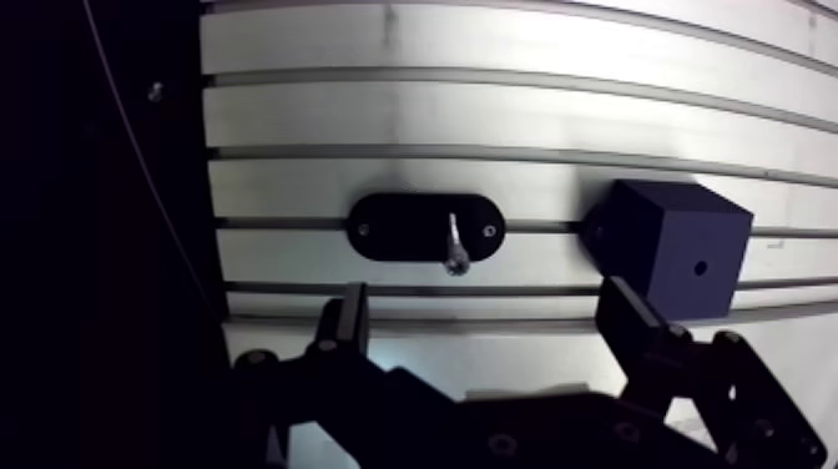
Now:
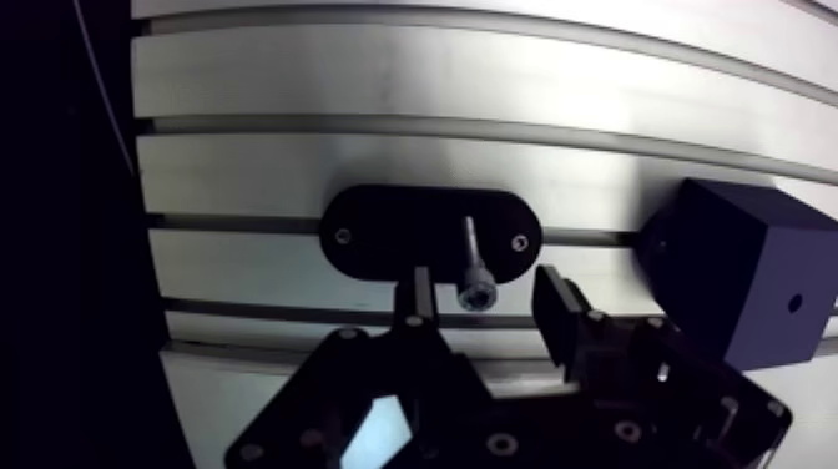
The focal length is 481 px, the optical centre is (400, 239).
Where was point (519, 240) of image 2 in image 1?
[489, 229]
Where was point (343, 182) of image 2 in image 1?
[362, 192]
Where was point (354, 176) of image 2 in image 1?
[370, 187]
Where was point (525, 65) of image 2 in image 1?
[489, 105]
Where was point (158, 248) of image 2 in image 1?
[224, 244]
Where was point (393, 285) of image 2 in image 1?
[400, 265]
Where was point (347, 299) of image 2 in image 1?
[366, 277]
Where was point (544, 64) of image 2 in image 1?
[502, 103]
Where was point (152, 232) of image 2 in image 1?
[219, 231]
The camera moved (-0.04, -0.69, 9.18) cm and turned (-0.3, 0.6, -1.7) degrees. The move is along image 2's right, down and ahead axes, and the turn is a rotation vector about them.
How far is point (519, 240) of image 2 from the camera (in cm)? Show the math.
Same point in image 1: (489, 229)
Lens distortion: small
Corrected for the turn = (489, 229) rotated by (0.3, -0.6, 1.7) degrees = (484, 229)
Shift in x = 484 - 519 = -35 px
Pixels from centre = 484 - 400 = 84 px
Depth = (focal length × move right - pixels from centre × move ahead) / shift = (481 × (-0.04) - 84 × 9.18) / (-35) = (-19.24 - 771.12) / (-35) = -790.36 / (-35) = 22.6 cm
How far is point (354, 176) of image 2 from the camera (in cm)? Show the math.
Same point in image 1: (370, 187)
Lens distortion: small
Corrected for the turn = (370, 187) rotated by (0.3, -0.6, 1.7) degrees = (367, 183)
Shift in x = 367 - 354 = 13 px
Pixels from centre = 367 - 400 = -33 px
Depth = (focal length × move right - pixels from centre × move ahead) / shift = (481 × (-0.04) - (-33) × 9.18) / 13 = (-19.24 - (-302.94)) / 13 = 283.7 / 13 = 21.8 cm
